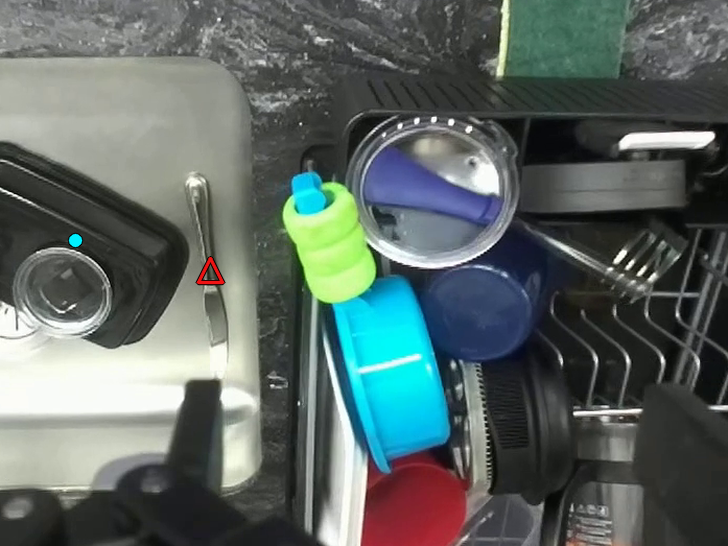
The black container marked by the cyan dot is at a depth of 668 millimetres.
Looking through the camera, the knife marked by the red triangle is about 748 millimetres away.
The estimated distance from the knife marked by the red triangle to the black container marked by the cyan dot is 135 millimetres.
